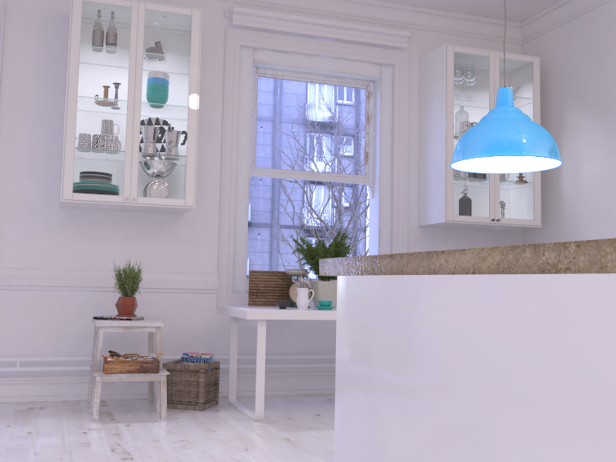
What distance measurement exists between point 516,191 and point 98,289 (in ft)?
10.1

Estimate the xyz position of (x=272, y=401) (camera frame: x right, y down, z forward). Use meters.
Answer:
(-0.24, 1.12, 4.76)

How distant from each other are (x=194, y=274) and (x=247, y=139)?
1.04 metres

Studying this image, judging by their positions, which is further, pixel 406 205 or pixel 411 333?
pixel 406 205

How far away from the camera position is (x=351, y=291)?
1.73 m

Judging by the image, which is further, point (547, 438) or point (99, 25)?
point (99, 25)

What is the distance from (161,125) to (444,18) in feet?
8.32

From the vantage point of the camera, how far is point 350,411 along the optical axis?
5.60 feet

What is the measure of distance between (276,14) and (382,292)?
3.95 metres

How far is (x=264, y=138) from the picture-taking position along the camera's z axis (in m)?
5.33

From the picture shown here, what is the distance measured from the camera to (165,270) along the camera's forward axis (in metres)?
4.88

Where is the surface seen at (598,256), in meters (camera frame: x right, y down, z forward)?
(0.38, 0.03, 0.96)

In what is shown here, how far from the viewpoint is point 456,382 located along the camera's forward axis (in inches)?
50.2

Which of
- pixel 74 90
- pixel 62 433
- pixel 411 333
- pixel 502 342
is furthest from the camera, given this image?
pixel 74 90

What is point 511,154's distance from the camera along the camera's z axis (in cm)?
349

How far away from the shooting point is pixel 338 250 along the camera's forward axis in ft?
15.4

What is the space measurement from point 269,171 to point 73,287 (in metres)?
1.62

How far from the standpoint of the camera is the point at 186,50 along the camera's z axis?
182 inches

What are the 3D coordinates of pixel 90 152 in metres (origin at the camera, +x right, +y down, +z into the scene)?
(-1.33, -0.48, 4.38)

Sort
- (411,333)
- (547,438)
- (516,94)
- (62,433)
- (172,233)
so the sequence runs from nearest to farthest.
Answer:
(547,438) → (411,333) → (62,433) → (172,233) → (516,94)

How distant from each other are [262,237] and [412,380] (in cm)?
722

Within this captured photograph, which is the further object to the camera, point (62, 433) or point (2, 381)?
point (2, 381)

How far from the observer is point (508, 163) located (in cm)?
402
